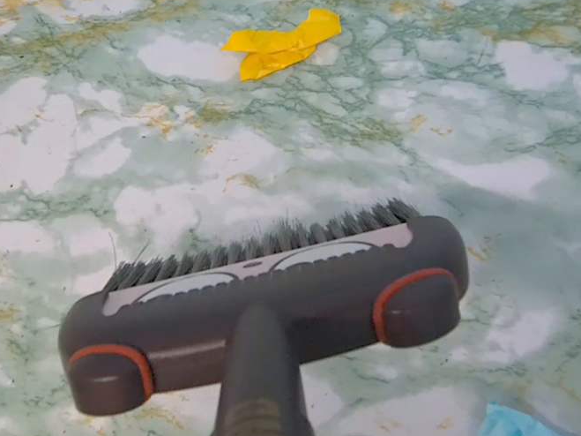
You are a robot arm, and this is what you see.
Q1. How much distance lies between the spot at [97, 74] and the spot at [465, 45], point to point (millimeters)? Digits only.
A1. 272

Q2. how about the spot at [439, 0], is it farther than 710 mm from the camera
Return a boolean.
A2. false

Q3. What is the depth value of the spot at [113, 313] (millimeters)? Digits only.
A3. 178

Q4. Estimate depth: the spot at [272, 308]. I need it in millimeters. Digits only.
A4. 174

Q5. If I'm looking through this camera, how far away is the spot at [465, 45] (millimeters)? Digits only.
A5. 418

